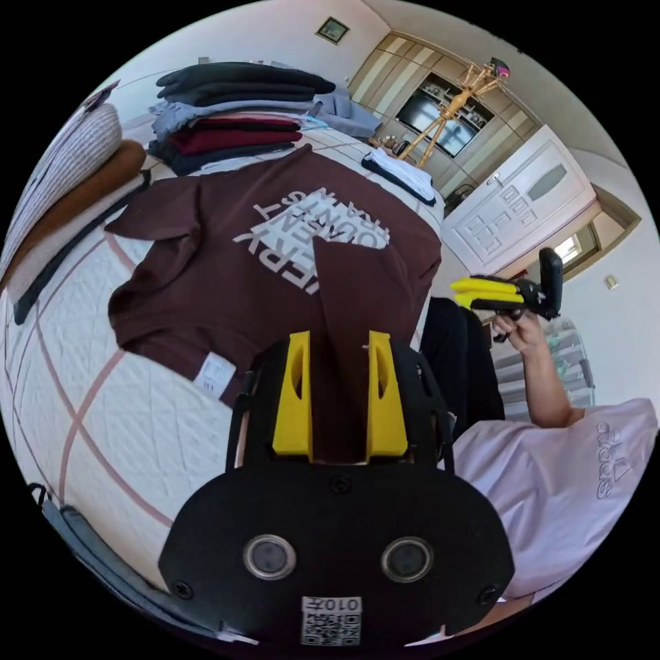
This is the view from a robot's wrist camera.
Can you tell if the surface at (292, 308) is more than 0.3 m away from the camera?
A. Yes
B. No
B.
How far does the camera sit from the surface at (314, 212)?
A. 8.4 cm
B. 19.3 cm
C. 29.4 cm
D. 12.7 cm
C.
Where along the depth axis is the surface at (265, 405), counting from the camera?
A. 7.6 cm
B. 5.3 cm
A.
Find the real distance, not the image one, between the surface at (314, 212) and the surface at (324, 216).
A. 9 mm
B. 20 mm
B.
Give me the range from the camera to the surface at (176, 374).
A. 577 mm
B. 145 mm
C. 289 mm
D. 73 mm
B.
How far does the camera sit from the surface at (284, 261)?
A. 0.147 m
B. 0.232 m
B.
